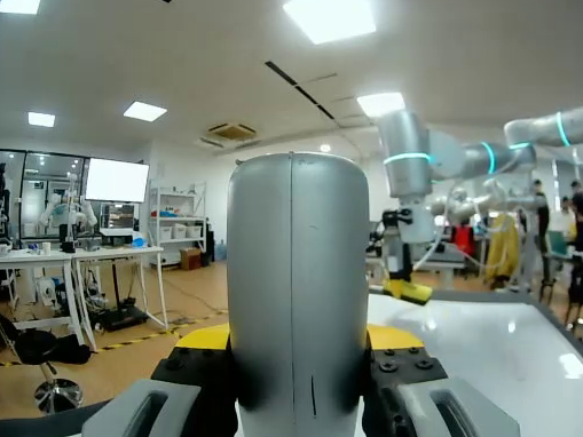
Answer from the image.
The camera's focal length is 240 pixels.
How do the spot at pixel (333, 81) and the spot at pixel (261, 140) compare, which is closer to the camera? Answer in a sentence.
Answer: Weighing the spot at pixel (333, 81) against the spot at pixel (261, 140) for camera distance, the nearer is the spot at pixel (333, 81).
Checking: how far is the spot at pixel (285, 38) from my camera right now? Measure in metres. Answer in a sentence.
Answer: The scene depth at the spot at pixel (285, 38) is 1.79 m.
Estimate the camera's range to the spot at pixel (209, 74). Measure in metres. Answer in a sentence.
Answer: The spot at pixel (209, 74) is at a depth of 2.33 m.
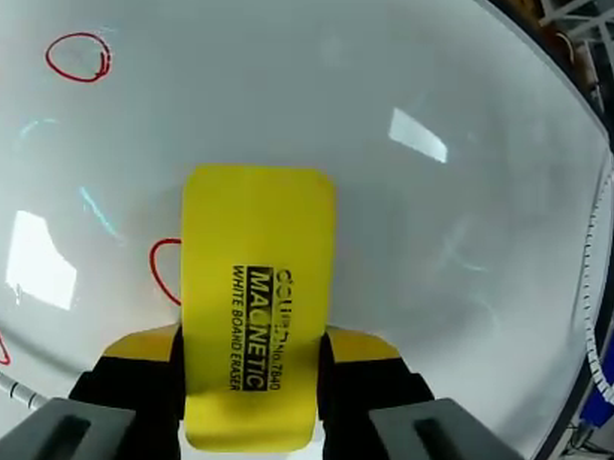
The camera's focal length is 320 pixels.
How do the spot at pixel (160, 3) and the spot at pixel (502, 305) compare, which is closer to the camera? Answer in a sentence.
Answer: Weighing the spot at pixel (160, 3) against the spot at pixel (502, 305) for camera distance, the nearer is the spot at pixel (160, 3).
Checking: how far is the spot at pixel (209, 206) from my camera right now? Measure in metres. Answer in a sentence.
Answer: The scene depth at the spot at pixel (209, 206) is 0.09 m.
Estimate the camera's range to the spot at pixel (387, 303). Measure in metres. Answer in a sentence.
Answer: The spot at pixel (387, 303) is at a depth of 0.14 m.
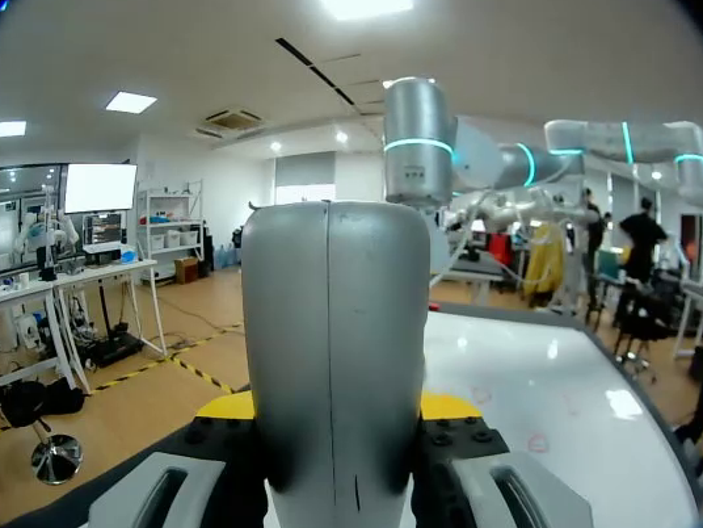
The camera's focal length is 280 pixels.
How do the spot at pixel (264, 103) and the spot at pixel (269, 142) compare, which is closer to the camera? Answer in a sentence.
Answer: Weighing the spot at pixel (264, 103) against the spot at pixel (269, 142) for camera distance, the nearer is the spot at pixel (264, 103).
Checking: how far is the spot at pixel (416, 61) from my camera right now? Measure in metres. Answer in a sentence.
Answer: The scene depth at the spot at pixel (416, 61) is 2.16 m.
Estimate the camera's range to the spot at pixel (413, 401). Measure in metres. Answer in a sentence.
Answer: The spot at pixel (413, 401) is at a depth of 0.07 m.
